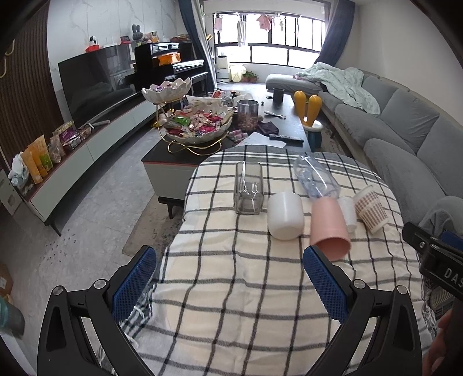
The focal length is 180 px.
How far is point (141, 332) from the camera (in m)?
0.188
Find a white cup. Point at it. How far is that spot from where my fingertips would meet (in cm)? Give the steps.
Where the fingertips would meet: pixel (229, 242), depth ≈ 13.1 cm
White cup: pixel (285, 214), depth ≈ 28.3 cm
Forward = object depth − fingertip depth = 28.3 − 13.1 = 15.2 cm
Right of the fingertips ≈ 9.2 cm
Down from the fingertips ≈ -0.5 cm
Straight-line distance = √(forward² + right² + down²) = √(15.2² + 9.2² + (-0.5)²) = 17.8 cm
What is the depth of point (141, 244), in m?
0.843
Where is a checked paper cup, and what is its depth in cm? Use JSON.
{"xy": [369, 208], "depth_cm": 28.8}
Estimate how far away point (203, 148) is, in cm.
61.7
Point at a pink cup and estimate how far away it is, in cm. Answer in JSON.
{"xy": [328, 229], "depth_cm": 24.3}
